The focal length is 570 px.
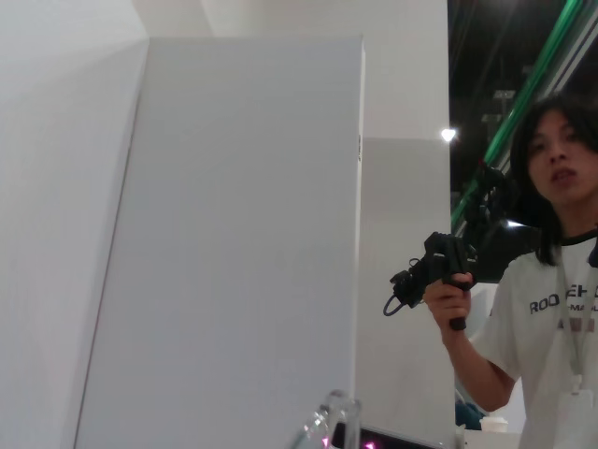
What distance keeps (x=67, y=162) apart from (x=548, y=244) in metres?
0.85

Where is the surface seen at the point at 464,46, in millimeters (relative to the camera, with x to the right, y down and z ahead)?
(1307, -1387, 4374)

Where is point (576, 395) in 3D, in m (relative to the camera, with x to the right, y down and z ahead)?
(0.431, 0.255, 0.876)

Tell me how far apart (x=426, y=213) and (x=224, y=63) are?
3.788ft

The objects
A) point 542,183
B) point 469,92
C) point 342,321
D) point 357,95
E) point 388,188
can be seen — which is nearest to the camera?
point 342,321

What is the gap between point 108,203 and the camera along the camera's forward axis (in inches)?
35.57

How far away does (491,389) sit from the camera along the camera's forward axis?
3.505ft

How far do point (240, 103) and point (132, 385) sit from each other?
1.604ft

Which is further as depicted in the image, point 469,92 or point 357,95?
point 469,92

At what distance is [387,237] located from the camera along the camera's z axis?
6.441 ft

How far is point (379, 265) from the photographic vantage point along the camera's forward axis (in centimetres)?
192.9

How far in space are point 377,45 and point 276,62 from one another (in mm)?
1352

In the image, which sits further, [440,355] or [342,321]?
[440,355]

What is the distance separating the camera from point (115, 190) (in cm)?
92.6

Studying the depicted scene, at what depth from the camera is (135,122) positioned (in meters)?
0.99

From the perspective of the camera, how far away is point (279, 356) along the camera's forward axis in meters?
0.82

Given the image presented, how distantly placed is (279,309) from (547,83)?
3.29 metres

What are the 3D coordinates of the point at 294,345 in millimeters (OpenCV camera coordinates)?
(2, 170, 825)

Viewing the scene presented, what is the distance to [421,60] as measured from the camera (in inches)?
86.42

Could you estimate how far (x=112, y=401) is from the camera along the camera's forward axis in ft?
2.71

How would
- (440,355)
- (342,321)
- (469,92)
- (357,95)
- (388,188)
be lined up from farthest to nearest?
(469,92) > (388,188) > (440,355) > (357,95) > (342,321)

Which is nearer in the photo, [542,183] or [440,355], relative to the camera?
[542,183]

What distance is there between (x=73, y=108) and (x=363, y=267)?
1306 mm
